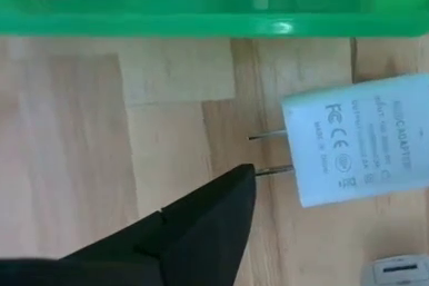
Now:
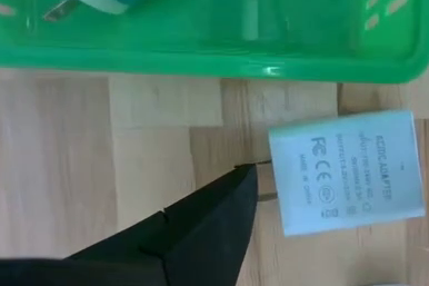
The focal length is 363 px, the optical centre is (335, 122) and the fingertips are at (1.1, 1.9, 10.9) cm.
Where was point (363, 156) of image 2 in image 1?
[380, 121]
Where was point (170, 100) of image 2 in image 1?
[182, 75]
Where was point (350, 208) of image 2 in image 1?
[368, 176]
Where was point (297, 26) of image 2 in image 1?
out of view
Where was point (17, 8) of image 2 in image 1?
out of view
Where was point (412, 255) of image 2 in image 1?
out of view
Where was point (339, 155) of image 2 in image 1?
[355, 122]
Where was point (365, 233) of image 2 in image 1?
[383, 202]
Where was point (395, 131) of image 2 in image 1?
[412, 97]
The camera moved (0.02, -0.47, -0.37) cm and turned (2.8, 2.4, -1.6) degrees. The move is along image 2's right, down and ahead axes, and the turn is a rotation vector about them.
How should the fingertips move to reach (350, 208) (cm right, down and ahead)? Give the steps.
Match in image 1: (368, 176)
Lens distortion: small
Corrected for the turn = (368, 176) rotated by (-2.8, -2.4, 1.6) degrees = (351, 195)
Disparity in y = 195 - 208 = -13 px
Pixels from centre = 195 - 122 = 73 px
Depth = (focal length * move down - pixels from centre * move ahead) / disparity = (363 * (-0.47) - 73 * (-0.37)) / (-13) = (-170.61 - (-27.01)) / (-13) = -143.6 / (-13) = 11.0 cm
Right of the camera = (x - centre x) * depth / focal length = (350 - 335) * 11.0 / 363 = 0.5 cm
Down from the camera = (y - centre y) * depth / focal length = (208 - 122) * 11.0 / 363 = 2.6 cm
Offset = (right, down, depth) - fingertips = (0.5, 2.6, 11.0) - (1.1, 1.9, 10.9) = (-0.6, 0.7, 0.1) cm
Between the fingers? yes
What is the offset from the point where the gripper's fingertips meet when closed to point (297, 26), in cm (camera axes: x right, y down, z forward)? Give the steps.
Match in image 1: out of view, so can't triangulate
Estimated depth ~ 13.3 cm
Right of the camera = (x - centre x) * depth / focal length = (297 - 335) * 13.3 / 363 = -1.4 cm
Down from the camera = (y - centre y) * depth / focal length = (26 - 122) * 13.3 / 363 = -3.5 cm
Offset = (right, down, depth) - fingertips = (-1.4, -3.5, 13.3) - (1.1, 1.9, 10.9) = (-2.5, -5.4, 2.4) cm
Between the fingers? no
